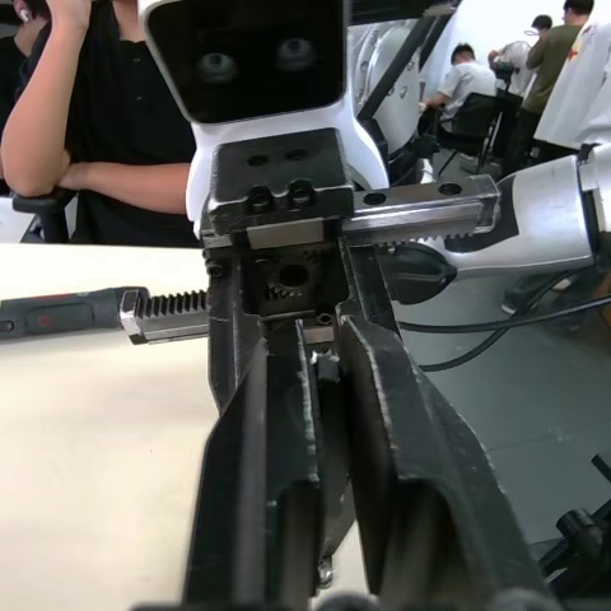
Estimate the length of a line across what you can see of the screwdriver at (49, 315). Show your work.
True span ≈ 3.3 cm
Edge pixels: (47, 297), (51, 334)
Apparent span = √((51 − 47)² + (334 − 297)²) = 37 px
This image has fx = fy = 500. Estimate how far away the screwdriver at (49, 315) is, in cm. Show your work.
Depth = focal length × true span ÷ apparent span = 500 × 3.3 ÷ 37 = 44.6 cm
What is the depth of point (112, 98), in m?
0.884
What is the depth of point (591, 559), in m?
0.540
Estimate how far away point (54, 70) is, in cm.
83.0
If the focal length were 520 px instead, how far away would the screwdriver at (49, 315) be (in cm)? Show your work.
Depth = focal length × true span ÷ apparent span = 520 × 3.3 ÷ 37 = 46.4 cm
